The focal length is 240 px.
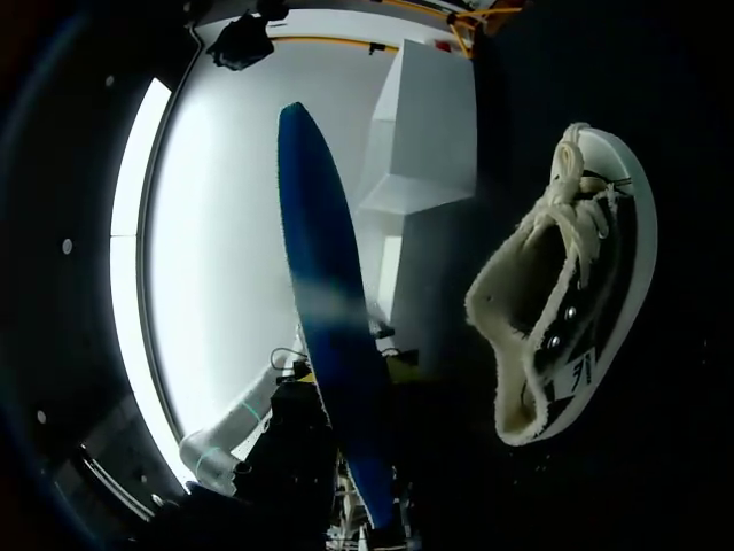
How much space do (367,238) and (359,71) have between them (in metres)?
1.260

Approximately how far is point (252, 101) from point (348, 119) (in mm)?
737

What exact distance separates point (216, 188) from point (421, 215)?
1460 millimetres

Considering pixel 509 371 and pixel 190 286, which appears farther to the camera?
pixel 190 286

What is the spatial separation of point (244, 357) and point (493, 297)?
1762 mm

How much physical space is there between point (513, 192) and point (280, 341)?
160.5 centimetres

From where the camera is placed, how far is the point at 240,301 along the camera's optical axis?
4.797 feet

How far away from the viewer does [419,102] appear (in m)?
0.303

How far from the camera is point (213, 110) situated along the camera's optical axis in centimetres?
124.7

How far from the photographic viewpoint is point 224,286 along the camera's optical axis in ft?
4.706

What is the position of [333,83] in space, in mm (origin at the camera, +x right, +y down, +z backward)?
(-251, -1340, -1326)

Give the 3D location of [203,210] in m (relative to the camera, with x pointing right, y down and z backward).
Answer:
(-1.131, -0.423, -1.348)

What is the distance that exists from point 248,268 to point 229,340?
55.1 cm

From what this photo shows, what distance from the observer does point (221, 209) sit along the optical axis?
4.491 feet

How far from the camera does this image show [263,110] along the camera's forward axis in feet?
4.289

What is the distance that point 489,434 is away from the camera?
0.222 meters

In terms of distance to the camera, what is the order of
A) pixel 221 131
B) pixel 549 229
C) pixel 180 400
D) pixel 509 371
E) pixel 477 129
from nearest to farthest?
pixel 549 229, pixel 509 371, pixel 477 129, pixel 221 131, pixel 180 400

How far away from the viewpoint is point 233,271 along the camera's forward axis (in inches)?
56.42

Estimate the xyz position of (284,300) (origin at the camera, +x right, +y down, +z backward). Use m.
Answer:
(-0.544, 0.181, -1.511)

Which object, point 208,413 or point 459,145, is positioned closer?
point 459,145

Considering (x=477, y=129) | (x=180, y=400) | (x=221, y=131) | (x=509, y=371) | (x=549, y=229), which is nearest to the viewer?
(x=549, y=229)

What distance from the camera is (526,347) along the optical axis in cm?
10.0
